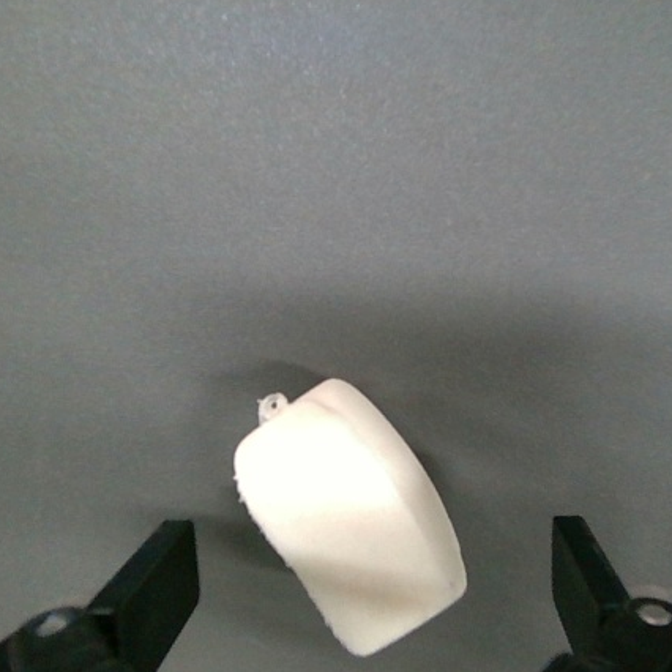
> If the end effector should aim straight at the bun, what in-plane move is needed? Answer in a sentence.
Go 0.1 inches to the left and 0.8 inches up.
